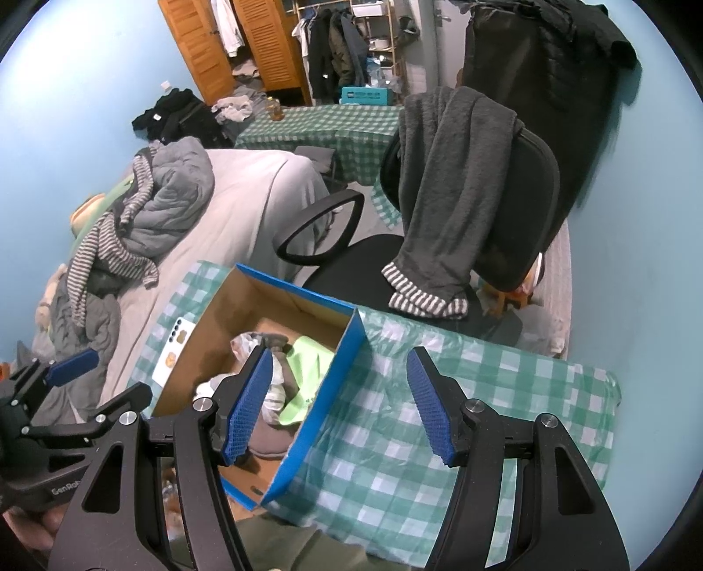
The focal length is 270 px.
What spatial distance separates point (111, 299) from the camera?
93.9 centimetres

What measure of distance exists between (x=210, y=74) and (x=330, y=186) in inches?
69.02

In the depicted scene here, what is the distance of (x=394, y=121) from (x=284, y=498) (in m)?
1.700

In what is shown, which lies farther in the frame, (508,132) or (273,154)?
(273,154)

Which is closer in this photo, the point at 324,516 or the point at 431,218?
the point at 324,516

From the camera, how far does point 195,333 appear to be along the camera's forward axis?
385mm

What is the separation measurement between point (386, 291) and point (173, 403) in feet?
1.884

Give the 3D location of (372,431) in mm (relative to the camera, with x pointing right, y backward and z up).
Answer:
(48, -363, -221)

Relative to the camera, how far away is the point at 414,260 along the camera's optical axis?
2.371 feet

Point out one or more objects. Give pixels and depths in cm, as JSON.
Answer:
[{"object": "table", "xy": [395, 446], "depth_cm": 34.5}]

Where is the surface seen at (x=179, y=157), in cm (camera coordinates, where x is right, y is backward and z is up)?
(-83.2, -110.9, 65.9)

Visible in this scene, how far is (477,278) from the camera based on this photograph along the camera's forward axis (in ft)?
3.355

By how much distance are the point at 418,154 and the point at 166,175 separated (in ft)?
3.397

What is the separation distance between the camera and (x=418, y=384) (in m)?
0.109

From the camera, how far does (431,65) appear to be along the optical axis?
175.5 cm

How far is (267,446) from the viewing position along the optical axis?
1.164 feet

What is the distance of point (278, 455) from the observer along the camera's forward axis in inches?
13.80

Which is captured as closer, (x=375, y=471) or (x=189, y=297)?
(x=375, y=471)
